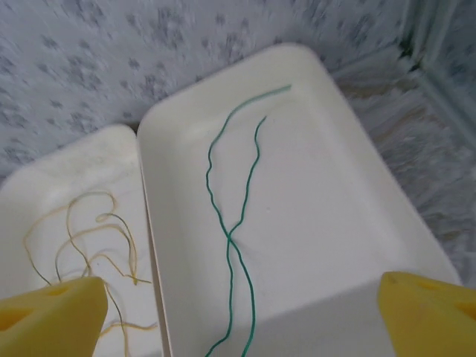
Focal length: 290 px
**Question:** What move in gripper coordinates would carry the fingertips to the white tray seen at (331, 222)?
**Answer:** right by 108 millimeters; down by 121 millimeters; forward by 217 millimeters

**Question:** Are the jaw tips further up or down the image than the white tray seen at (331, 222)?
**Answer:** down

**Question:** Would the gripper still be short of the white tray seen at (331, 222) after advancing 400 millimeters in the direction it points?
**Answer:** no

